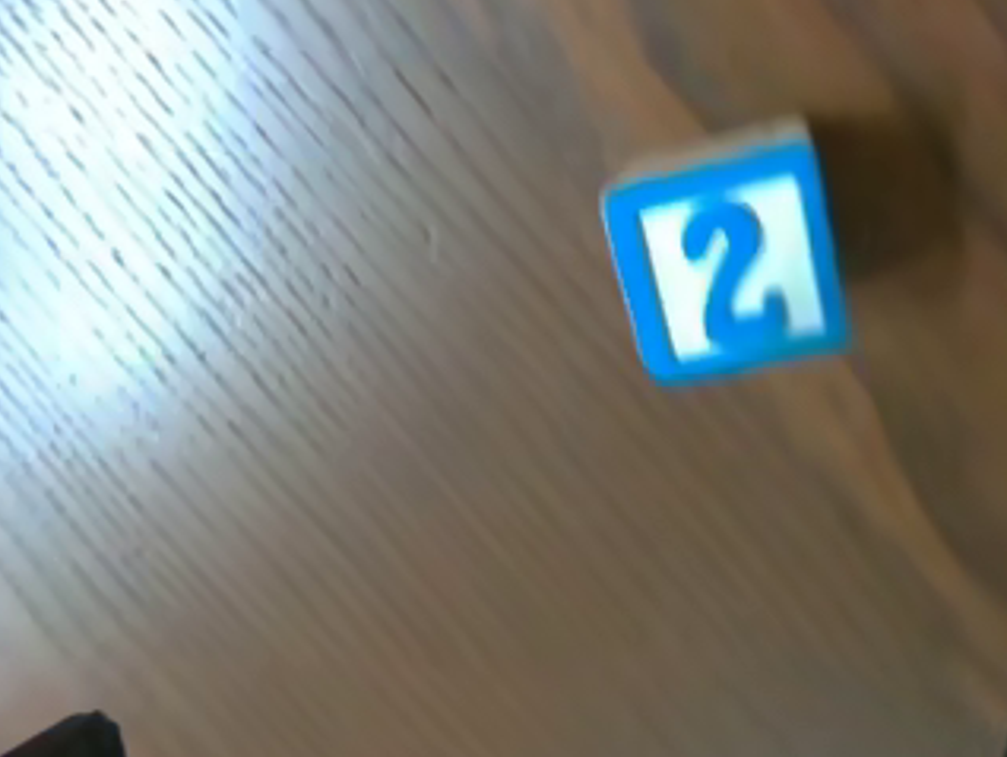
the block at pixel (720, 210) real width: 29 mm
